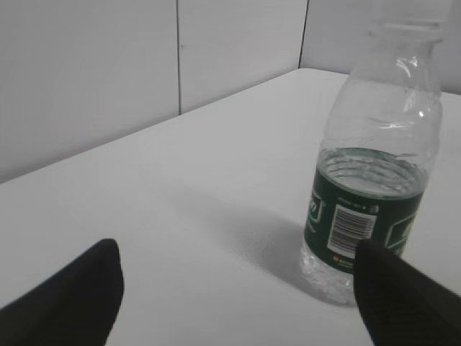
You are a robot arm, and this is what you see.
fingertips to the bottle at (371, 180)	0.112 metres
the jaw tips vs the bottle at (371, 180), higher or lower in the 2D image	lower
